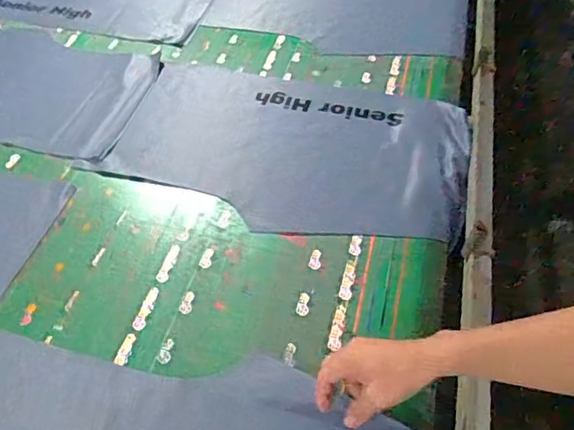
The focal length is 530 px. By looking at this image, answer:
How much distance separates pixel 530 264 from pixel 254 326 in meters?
0.385

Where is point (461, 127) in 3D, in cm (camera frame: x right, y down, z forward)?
(31.0, -15.7, 96.3)

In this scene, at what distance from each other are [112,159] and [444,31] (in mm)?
946

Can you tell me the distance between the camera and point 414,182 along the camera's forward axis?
0.881m

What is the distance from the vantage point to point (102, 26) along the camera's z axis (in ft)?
4.155

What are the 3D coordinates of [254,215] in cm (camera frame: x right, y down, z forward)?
(-5.1, 0.0, 83.4)

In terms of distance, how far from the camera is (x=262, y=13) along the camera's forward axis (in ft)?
4.340

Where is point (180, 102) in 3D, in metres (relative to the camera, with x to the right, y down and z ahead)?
(-0.208, -0.220, 1.030)

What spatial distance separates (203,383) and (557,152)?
58.5cm

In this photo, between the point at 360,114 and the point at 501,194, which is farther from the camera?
the point at 360,114

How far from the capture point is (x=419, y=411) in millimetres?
623

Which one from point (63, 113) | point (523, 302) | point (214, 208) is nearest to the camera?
point (523, 302)

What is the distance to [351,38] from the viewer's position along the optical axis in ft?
4.389

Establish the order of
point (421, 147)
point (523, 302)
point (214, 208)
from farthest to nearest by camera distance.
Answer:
point (421, 147), point (214, 208), point (523, 302)

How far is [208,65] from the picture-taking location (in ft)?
3.690

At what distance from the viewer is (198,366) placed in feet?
2.188

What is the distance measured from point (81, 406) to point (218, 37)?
84.1cm

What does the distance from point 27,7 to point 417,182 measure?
1.092 metres

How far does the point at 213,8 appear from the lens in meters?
1.316

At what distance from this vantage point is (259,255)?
0.778 m

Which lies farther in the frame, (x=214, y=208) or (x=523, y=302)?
(x=214, y=208)

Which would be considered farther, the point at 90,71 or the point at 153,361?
the point at 90,71

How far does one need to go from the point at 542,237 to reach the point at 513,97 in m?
0.245
